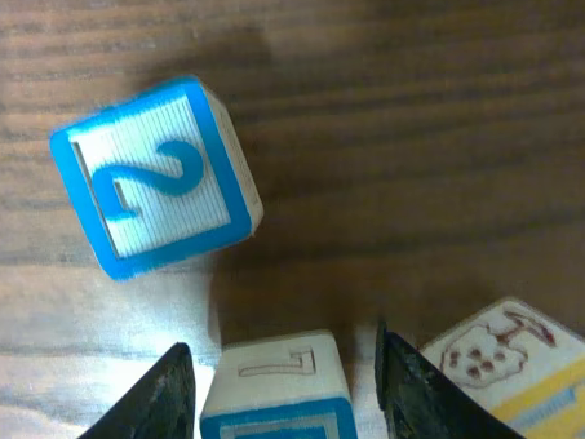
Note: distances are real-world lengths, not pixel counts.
- point-to-point distance the spot at [209, 331]–the spot at [85, 364]: 3.5cm
- the spot at [437, 425] distance to camera: 6.2cm
- farther item, the spot at [209, 331] vs the spot at [230, 150]: The spot at [209, 331]
- measured depth of the spot at [282, 336]: 10.9cm
- range to the spot at [311, 327]: 10.9cm
- distance from camera to the spot at [85, 364]: 11.0cm
- distance the spot at [437, 425] to the spot at [282, 336]: 5.3cm
- sensor-to-spot at [159, 69] distance: 10.0cm
